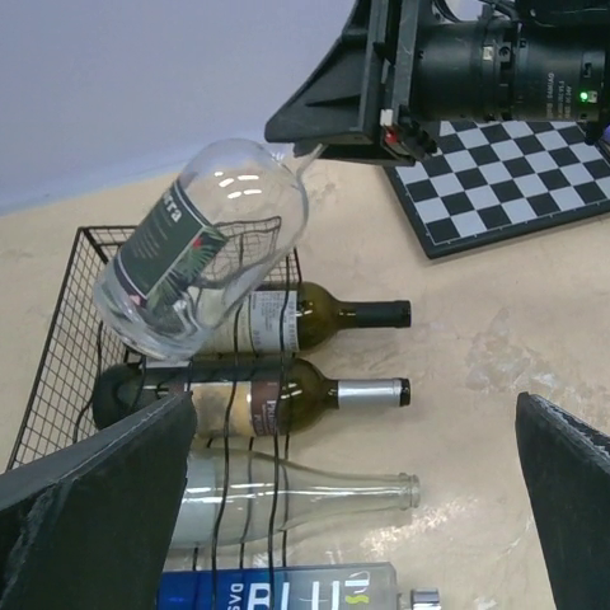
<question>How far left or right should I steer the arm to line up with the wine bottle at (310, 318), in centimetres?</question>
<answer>left: 6.5 cm</answer>
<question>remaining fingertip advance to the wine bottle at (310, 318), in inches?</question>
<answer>11.0 in</answer>
